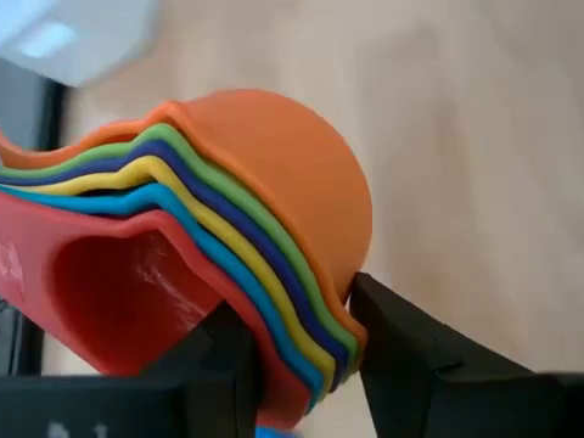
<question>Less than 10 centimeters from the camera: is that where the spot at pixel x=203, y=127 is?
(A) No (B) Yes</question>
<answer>(B)</answer>
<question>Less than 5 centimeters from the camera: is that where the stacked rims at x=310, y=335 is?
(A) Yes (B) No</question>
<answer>(B)</answer>
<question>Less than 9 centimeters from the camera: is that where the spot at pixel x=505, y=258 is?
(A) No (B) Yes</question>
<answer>(A)</answer>
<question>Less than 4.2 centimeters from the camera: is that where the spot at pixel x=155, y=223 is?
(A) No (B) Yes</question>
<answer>(A)</answer>
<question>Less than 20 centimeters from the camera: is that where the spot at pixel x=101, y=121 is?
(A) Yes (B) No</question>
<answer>(B)</answer>
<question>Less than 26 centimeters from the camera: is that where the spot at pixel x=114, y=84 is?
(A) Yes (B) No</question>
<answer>(B)</answer>
